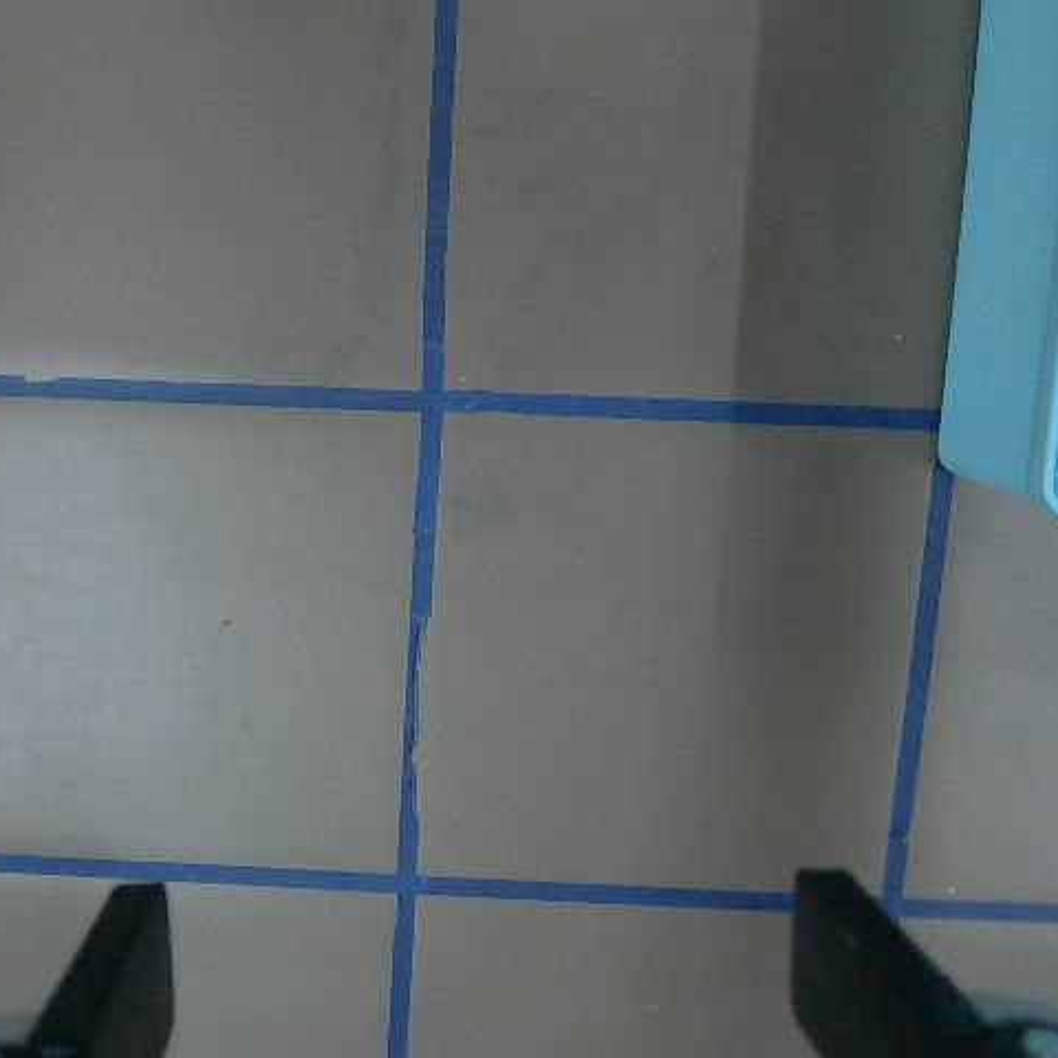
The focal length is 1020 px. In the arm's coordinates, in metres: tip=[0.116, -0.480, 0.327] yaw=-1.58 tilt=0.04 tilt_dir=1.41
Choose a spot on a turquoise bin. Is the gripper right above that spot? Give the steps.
Turquoise bin: at (1019, 430)
Going straight down, the gripper lands at: (451, 588)
Gap right in the picture ≈ 0.222 m
Gap up in the picture ≈ 0.071 m
Picture right, in the arm's axes = (cos(yaw), sin(yaw)) = (cos(-1.58), sin(-1.58)) = (-0.009, -1.000)
Picture up, in the arm's axes = (-sin(yaw), cos(yaw)) = (1.000, -0.009)
Move = gap right * picture right + gap up * picture up = 0.222 * (-0.009, -1.000) + 0.071 * (1.000, -0.009) = (0.069, -0.223) m
New position = tip + move = (0.116, -0.480) + (0.069, -0.223) = (0.185, -0.703) m
Length of the move = sqrt(0.069^2 + (-0.223)^2) = 0.233 m
Lined up (within 0.02 m)? 0.233 >= 0.02, so no
